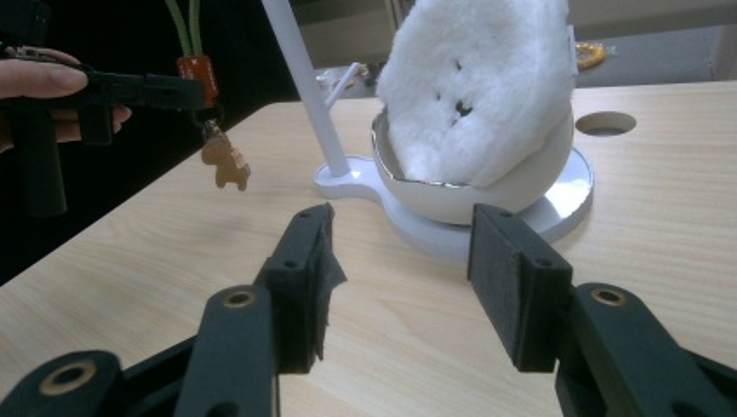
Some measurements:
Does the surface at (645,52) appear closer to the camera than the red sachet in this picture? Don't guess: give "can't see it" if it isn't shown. can't see it
